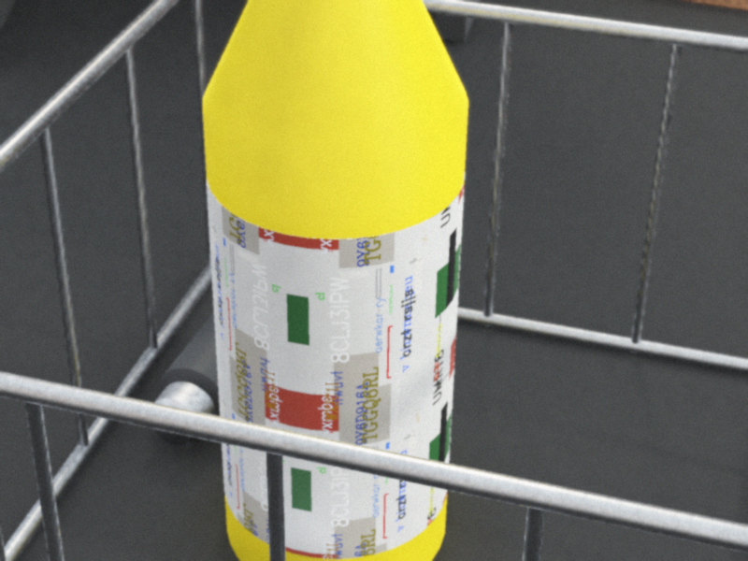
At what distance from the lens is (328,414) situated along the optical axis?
1.171 ft

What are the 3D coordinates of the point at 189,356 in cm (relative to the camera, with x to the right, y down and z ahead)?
(-5.5, 2.3, 44.2)

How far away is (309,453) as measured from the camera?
10.56 inches

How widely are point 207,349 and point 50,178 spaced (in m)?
0.084

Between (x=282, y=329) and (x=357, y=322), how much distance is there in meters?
0.018

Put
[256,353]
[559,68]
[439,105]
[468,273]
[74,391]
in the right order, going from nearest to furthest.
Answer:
[74,391]
[439,105]
[256,353]
[468,273]
[559,68]

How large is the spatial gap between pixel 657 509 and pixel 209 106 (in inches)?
5.59

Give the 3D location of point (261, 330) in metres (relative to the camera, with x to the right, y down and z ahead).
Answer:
(-0.027, 0.012, 0.349)

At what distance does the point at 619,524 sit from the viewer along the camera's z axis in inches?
10.07

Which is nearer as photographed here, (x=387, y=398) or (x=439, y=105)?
(x=439, y=105)

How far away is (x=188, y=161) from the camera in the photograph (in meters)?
0.588

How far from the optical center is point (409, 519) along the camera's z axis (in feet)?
1.265

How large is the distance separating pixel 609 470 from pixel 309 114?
17.2cm

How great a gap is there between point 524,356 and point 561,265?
5.8cm

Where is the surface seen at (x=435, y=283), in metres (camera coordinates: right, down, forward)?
(0.015, 0.001, 0.349)

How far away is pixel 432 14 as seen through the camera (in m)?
0.710

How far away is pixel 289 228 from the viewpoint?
32.9 cm

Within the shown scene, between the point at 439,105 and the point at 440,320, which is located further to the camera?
the point at 440,320

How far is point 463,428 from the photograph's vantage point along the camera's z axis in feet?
1.482

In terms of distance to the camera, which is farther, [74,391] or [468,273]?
[468,273]

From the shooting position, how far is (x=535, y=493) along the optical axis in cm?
25.9

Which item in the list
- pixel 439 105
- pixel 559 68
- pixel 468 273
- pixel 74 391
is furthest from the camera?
pixel 559 68

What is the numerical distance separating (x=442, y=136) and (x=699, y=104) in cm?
33.4
